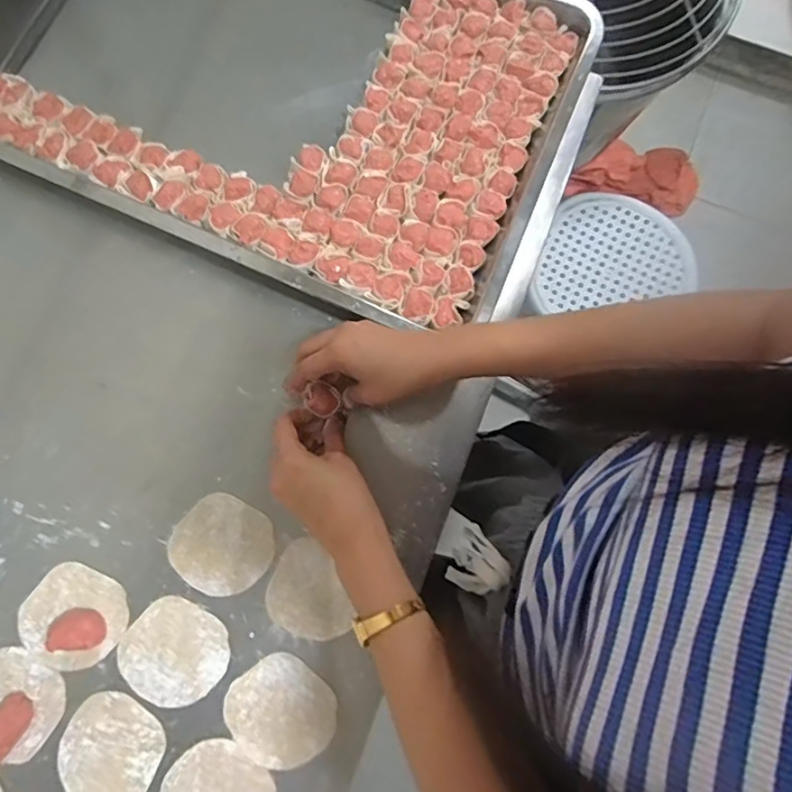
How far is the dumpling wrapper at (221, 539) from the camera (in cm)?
48.6
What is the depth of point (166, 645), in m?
0.47
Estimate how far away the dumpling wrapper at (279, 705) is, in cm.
45.8
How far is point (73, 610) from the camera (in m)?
0.45
